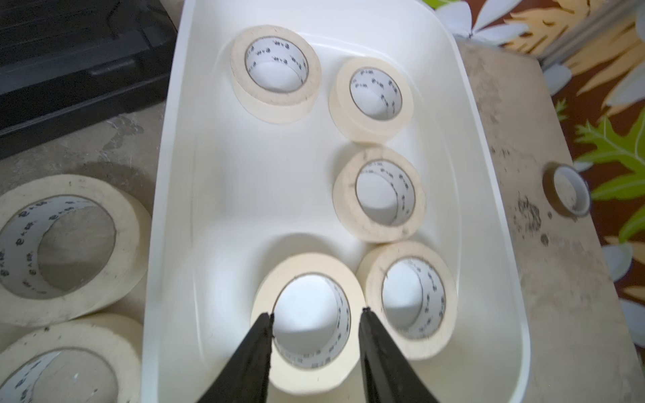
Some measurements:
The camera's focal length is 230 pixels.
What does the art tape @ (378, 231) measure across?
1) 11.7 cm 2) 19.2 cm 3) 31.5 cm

1

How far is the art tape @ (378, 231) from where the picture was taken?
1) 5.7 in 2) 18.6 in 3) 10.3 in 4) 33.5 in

3

